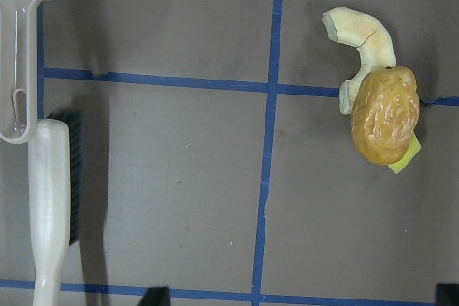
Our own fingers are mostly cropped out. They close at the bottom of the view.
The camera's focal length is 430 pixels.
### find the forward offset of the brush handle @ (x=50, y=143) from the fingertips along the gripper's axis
0.243 m

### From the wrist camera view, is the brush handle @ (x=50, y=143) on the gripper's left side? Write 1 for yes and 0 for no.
1

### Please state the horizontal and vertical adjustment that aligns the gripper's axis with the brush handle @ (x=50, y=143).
left by 0.217 m / up by 0.029 m

